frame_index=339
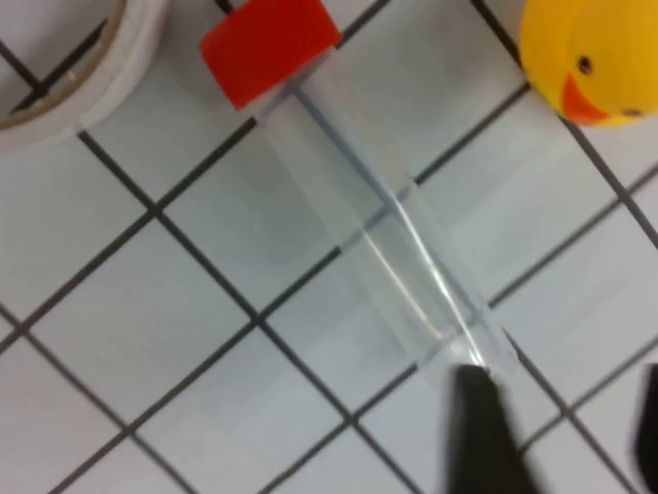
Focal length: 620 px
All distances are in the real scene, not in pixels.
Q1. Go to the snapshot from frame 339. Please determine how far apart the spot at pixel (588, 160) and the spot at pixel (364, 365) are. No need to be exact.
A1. 8 cm

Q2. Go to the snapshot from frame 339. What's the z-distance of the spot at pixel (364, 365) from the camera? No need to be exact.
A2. 17 cm

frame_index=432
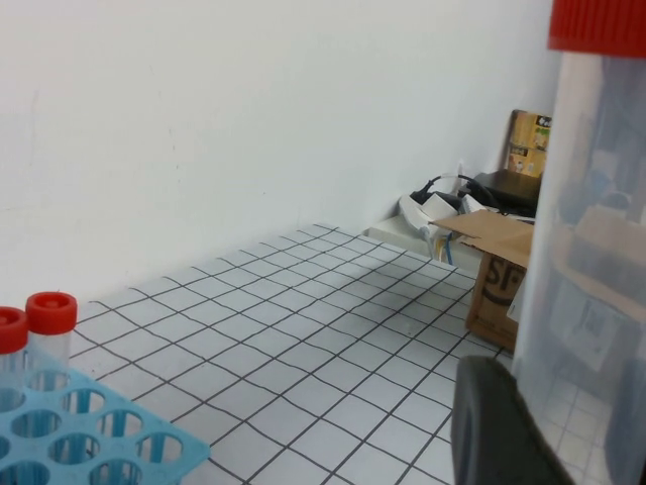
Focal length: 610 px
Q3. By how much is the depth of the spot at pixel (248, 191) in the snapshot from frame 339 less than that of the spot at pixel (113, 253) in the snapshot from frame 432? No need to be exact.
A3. 49 cm

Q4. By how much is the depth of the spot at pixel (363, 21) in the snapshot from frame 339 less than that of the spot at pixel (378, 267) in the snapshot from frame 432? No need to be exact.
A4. 71 cm

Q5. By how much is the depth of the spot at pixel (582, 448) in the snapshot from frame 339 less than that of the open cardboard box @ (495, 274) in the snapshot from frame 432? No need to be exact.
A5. 48 cm

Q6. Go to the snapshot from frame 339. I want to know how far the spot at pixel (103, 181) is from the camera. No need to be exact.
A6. 16 cm

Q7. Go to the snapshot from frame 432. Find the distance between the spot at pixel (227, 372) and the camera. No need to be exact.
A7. 54 cm

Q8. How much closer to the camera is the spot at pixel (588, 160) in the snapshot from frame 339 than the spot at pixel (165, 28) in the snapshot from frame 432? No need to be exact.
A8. 45 cm

